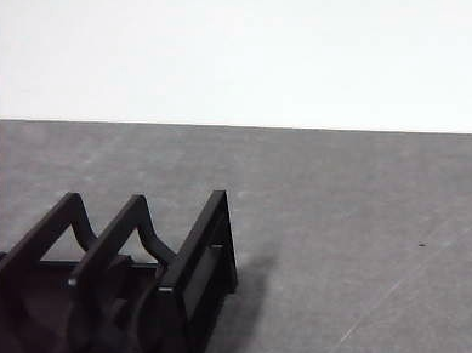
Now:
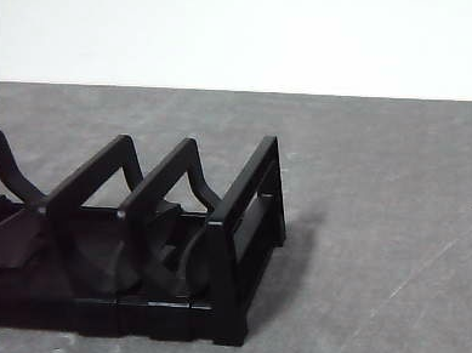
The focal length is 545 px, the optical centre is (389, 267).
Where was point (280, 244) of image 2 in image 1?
[232, 291]
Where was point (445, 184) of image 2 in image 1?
[393, 222]
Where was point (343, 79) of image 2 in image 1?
[293, 112]
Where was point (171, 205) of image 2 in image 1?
[122, 258]
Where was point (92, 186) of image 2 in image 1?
[42, 246]
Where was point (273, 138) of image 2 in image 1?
[222, 192]
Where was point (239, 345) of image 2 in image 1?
out of view
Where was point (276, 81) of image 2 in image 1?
[225, 115]
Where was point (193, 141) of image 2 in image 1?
[142, 198]
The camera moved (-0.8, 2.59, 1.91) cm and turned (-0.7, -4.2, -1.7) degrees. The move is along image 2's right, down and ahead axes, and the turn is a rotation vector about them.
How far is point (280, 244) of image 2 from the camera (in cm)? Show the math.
Match in image 1: (232, 291)
Lens distortion: small
With the camera's turn undone = (232, 291) rotated by (0.7, 4.2, 1.7) degrees = (274, 280)
Shift in y = 280 - 244 = 36 px
Pixels from centre = 280 - 267 = 13 px
Depth = (focal length * move down - pixels from centre * move ahead) / shift = (545 * 2.59 - 13 * 1.91) / 36 = (1411.55 - 24.83) / 36 = 1386.72 / 36 = 38.5 cm
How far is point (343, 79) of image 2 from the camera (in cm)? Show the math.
Match in image 1: (293, 112)
Lens distortion: small
With the camera's turn undone = (293, 112) rotated by (0.7, 4.2, 1.7) degrees = (338, 104)
Shift in y = 104 - 79 = 25 px
Pixels from centre = 104 - 267 = -163 px
Depth = (focal length * move down - pixels from centre * move ahead) / shift = (545 * 2.59 - (-163) * 1.91) / 25 = (1411.55 - (-311.33)) / 25 = 1722.88 / 25 = 68.9 cm
